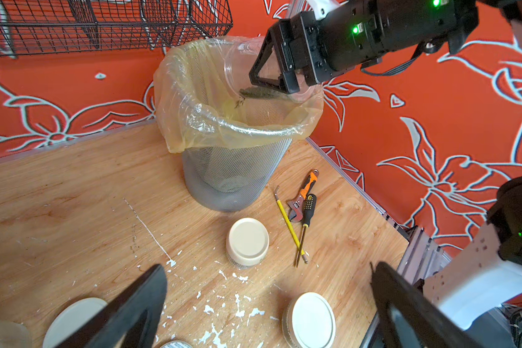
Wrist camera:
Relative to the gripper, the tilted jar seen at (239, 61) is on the left.
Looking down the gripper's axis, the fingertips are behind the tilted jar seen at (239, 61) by 0.426 meters.
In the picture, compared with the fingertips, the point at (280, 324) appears lower.
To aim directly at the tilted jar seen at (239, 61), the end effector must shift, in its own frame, up.
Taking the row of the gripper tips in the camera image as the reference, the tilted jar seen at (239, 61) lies above it.
